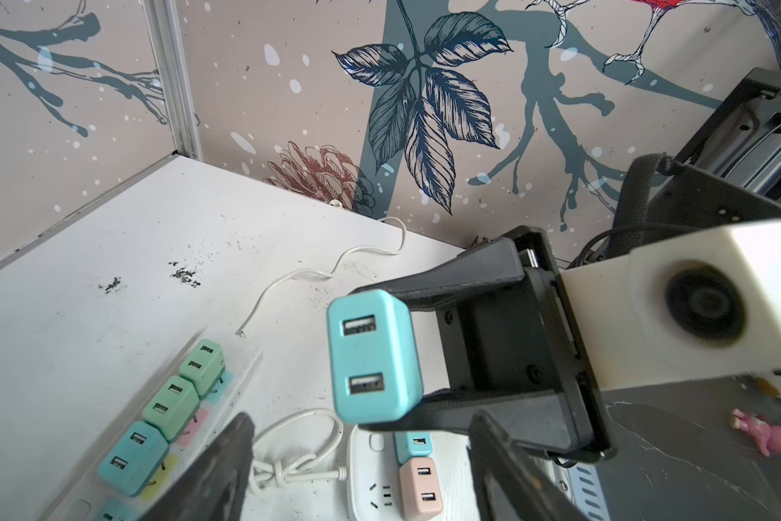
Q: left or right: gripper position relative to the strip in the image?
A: right
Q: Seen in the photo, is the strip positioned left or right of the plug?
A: left
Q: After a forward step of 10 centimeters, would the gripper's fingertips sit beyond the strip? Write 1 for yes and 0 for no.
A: 0
